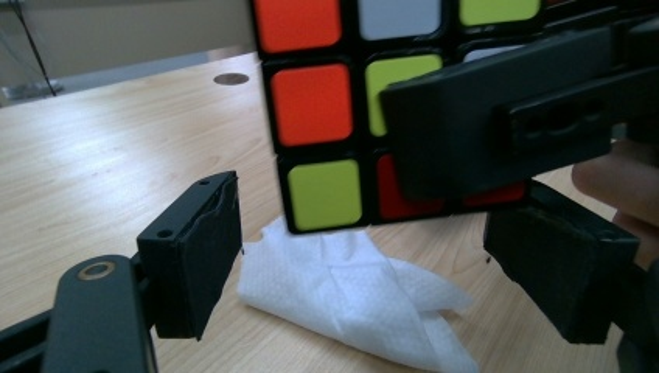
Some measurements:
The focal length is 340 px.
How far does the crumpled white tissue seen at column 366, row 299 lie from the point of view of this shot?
about 19.7 centimetres
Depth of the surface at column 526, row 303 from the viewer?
about 20.2 centimetres
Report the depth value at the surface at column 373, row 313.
about 19.0 centimetres
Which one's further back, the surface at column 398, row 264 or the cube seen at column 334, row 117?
the surface at column 398, row 264
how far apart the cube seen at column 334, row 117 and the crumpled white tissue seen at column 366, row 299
about 15.9 centimetres
